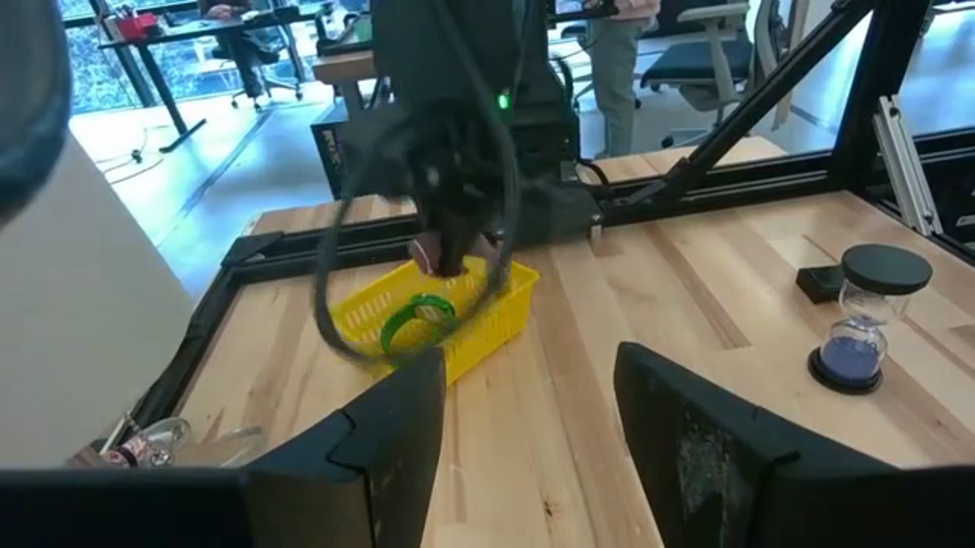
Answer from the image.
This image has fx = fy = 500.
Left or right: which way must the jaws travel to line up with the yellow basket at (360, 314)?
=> Left!
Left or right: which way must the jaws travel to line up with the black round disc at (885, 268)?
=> Right!
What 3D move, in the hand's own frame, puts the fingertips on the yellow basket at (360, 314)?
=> 12.6 cm left, 12.2 cm down and 30.0 cm forward.
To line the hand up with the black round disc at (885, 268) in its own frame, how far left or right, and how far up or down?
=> 23.7 cm right and 4.3 cm down.
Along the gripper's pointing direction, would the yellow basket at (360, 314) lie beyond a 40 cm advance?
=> No
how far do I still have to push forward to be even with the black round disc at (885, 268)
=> 19.4 cm forward.
